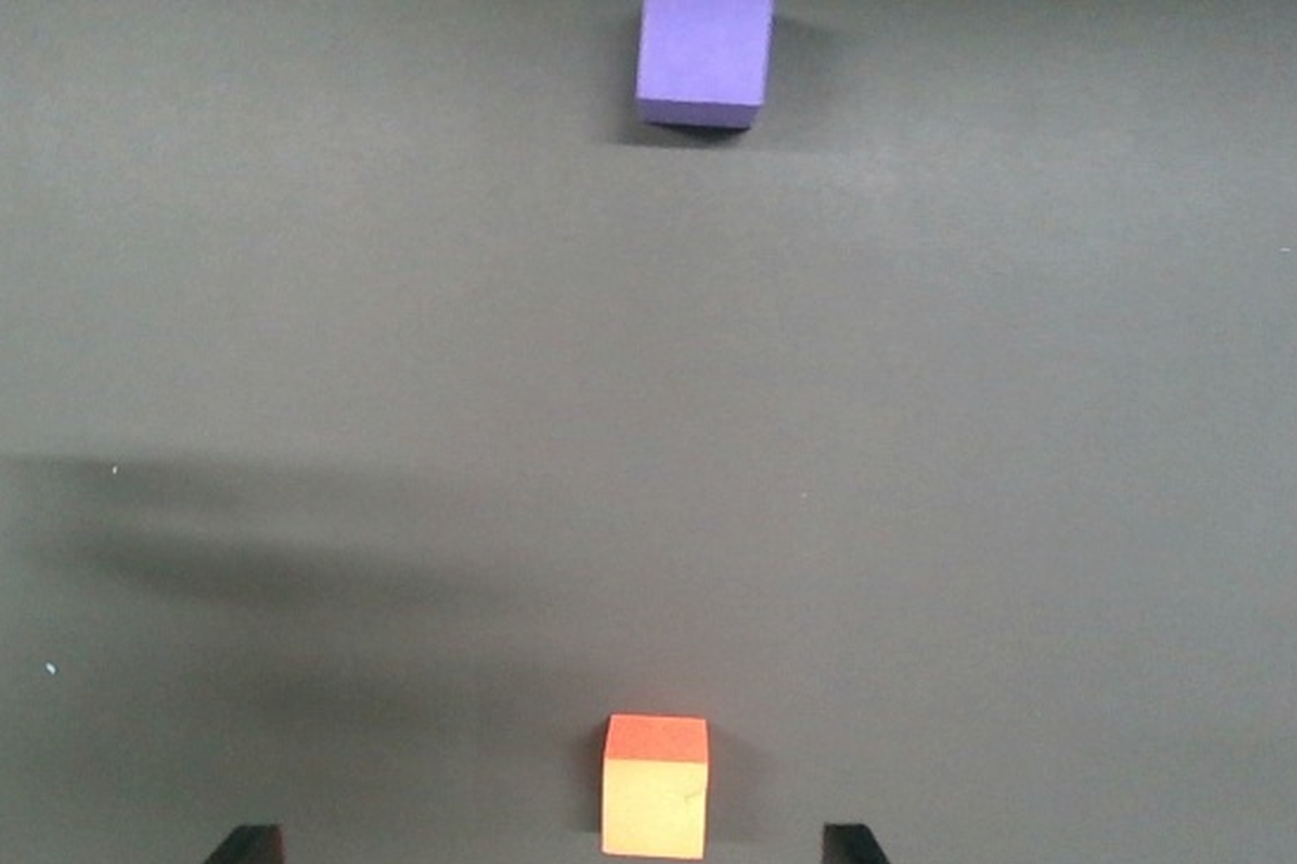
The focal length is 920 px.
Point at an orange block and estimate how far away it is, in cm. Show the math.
Position in the image: (654, 753)
Edge pixels: (651, 854), (659, 717)
Span in the image = sqrt((659 - 651)^2 + (854 - 717)^2) = 137 px
Physical span ≈ 8.2 cm
Depth = focal length * physical span / span in the image = 920 * 8.2 / 137 = 55.1 cm
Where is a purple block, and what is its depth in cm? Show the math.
Position in the image: (708, 20)
Edge pixels: (642, 41), (767, 51)
Span in the image = sqrt((767 - 642)^2 + (51 - 41)^2) = 125 px
Physical span ≈ 6.1 cm
Depth = focal length * physical span / span in the image = 920 * 6.1 / 125 = 44.9 cm
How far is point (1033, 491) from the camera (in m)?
0.536
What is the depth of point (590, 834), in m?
0.612
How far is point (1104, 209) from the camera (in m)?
0.497
